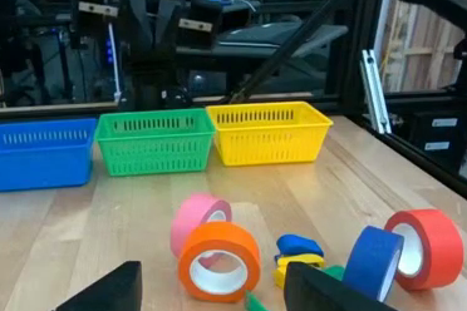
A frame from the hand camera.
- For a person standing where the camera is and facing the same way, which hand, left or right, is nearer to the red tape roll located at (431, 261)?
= right
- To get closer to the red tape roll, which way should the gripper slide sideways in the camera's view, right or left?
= right
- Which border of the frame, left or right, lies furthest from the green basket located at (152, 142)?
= right
